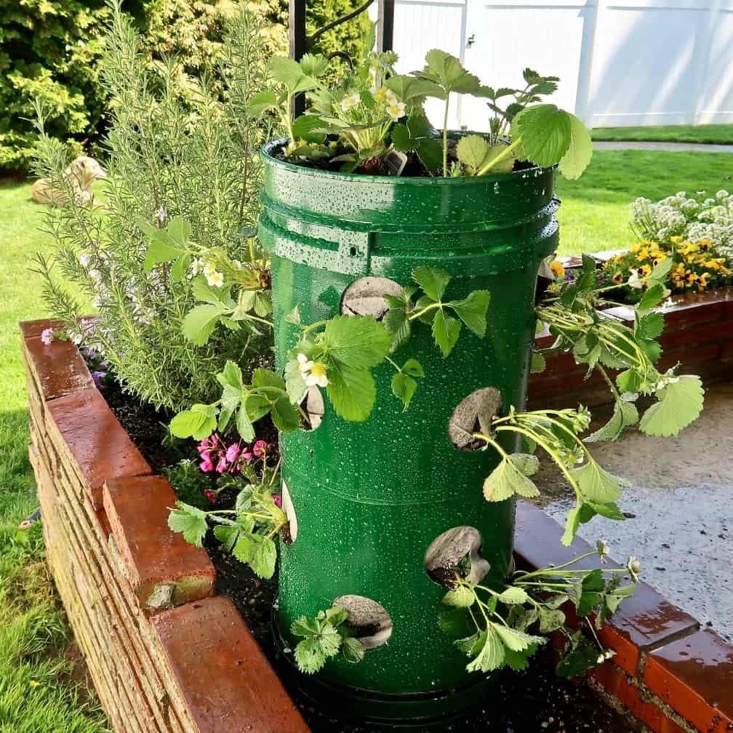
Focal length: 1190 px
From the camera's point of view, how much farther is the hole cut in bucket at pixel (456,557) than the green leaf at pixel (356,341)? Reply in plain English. 23 cm farther.
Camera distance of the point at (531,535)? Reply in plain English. I'd say 160 cm.
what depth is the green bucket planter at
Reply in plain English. It's 126 cm away.
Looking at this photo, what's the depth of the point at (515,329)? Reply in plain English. I'd say 127 cm.
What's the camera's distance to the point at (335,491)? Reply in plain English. I'd say 130 cm.
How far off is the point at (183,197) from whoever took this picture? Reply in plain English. Its depth is about 182 cm.
